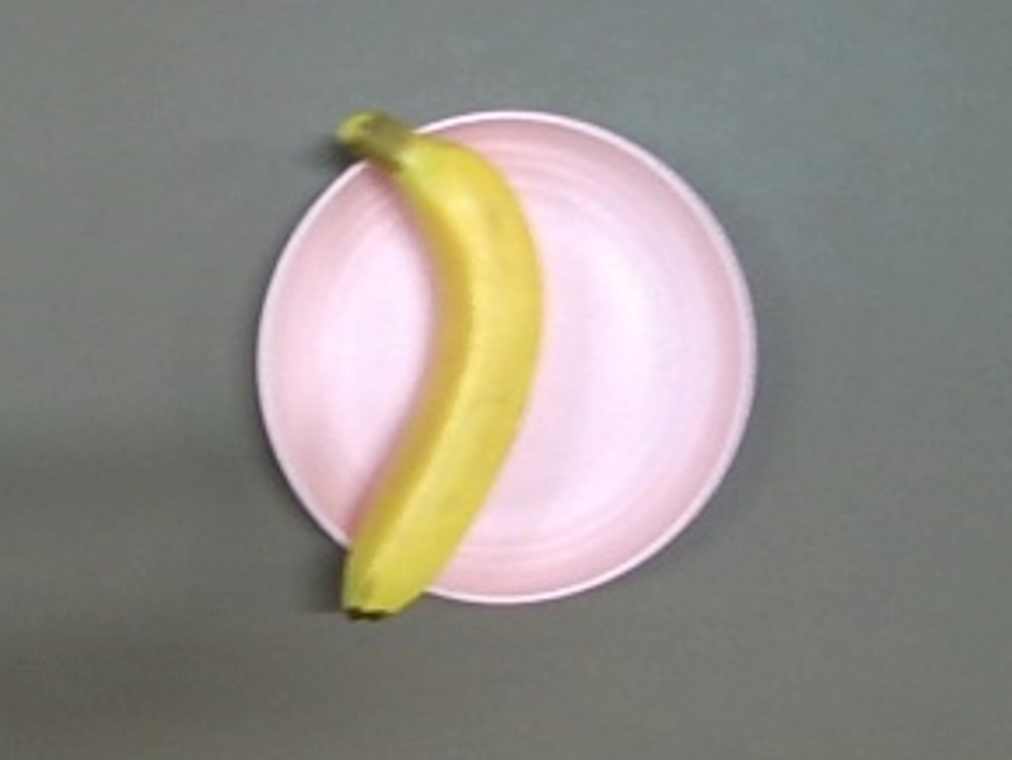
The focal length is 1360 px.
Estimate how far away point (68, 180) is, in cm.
56.2
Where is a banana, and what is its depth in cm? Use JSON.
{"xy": [453, 446], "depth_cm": 51.7}
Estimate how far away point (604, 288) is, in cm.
55.6
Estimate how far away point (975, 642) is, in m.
0.577
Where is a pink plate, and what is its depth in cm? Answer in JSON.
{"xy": [642, 397], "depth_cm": 56.0}
